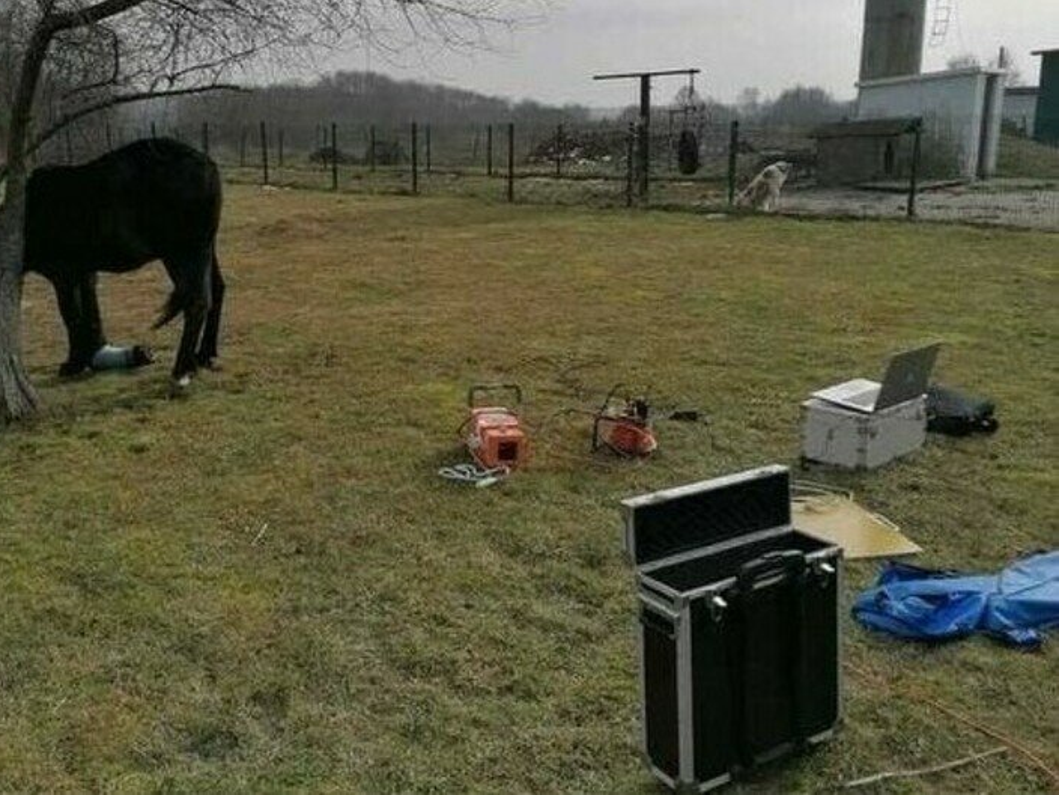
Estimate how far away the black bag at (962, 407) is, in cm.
479.3
